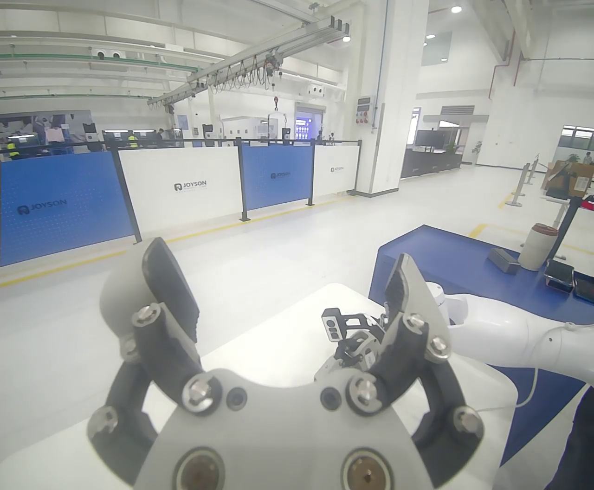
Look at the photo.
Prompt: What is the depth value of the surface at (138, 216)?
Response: About 2.66 m.

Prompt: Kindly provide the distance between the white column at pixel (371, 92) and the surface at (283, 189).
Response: About 2.33 m.

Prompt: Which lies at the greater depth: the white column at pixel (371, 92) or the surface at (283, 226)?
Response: The white column at pixel (371, 92).

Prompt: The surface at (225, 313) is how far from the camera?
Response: About 1.67 m.

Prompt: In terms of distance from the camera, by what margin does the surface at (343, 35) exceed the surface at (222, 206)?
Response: About 0.56 m.

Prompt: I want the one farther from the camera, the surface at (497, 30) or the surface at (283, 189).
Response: The surface at (497, 30).

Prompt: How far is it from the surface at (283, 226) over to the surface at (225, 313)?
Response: About 1.84 m.

